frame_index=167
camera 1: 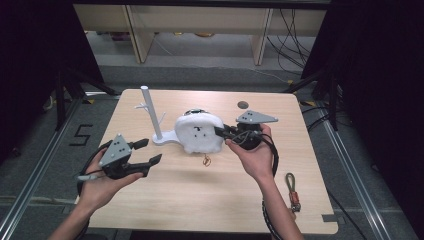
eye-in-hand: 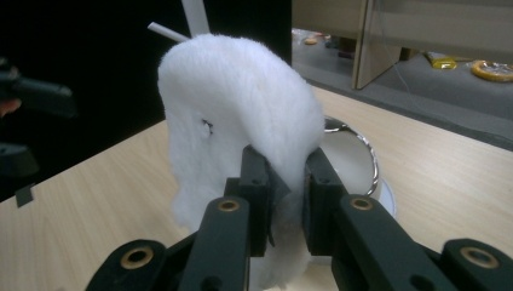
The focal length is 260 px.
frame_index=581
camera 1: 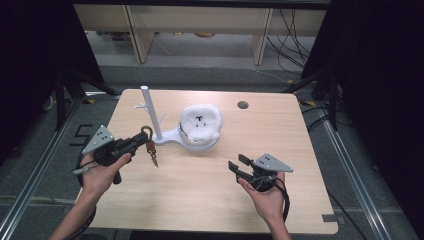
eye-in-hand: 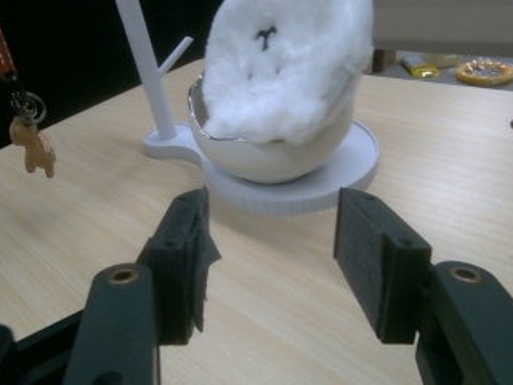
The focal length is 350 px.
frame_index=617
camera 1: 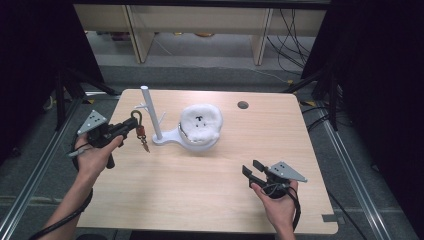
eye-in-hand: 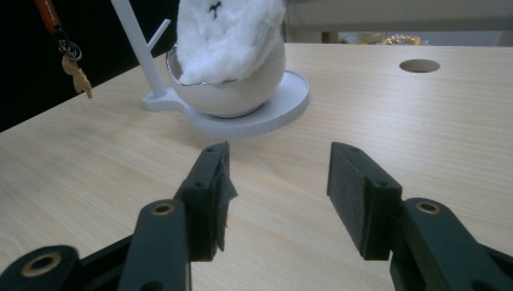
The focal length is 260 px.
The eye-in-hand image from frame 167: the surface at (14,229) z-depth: 14.2 inches
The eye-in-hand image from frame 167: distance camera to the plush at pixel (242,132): 3.7 inches
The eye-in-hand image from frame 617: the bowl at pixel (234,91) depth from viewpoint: 10.3 inches
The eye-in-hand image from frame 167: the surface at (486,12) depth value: 46.6 inches
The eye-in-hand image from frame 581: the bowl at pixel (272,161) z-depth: 10.0 inches
